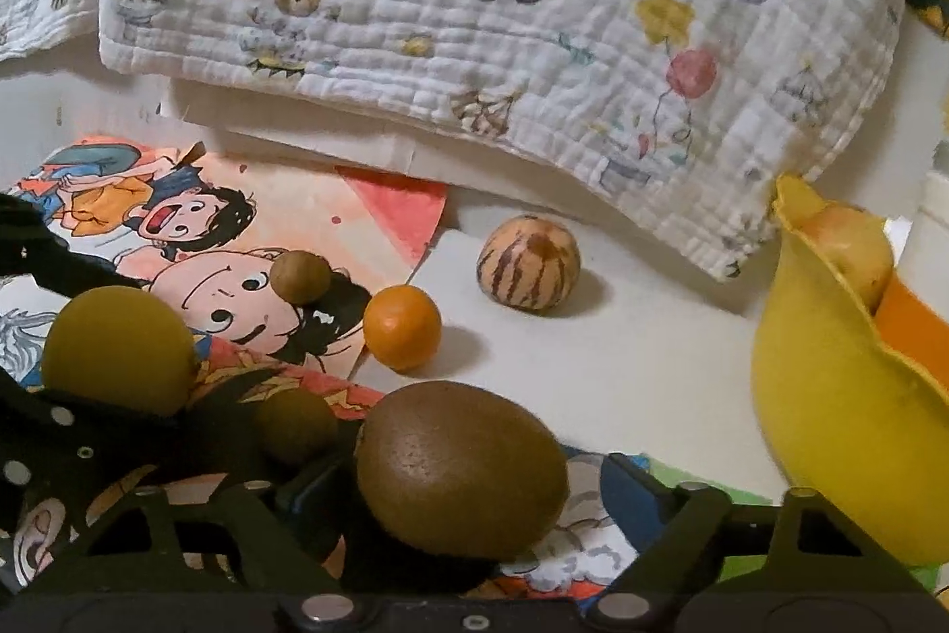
**Question:** Which image direction, right or left, takes a centred tool toward the brown kiwi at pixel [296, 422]?
**Answer:** Left

**Question:** Sweeping across the image from its left edge, which of the brown kiwi or the yellow round fruit at pixel [117, 345] would the gripper draw level with first?
**Answer:** The yellow round fruit

**Question:** Treating the image as a 2D array with row 0 at the bottom, is the brown kiwi in a higher-numbered row than the striped fruit at pixel [529, 263]?
**Answer:** No

**Question:** Is it accurate to tell a viewer of this photo that the yellow round fruit at pixel [117, 345] sits on the left side of the large brown fruit at pixel [461, 473]?
**Answer:** Yes

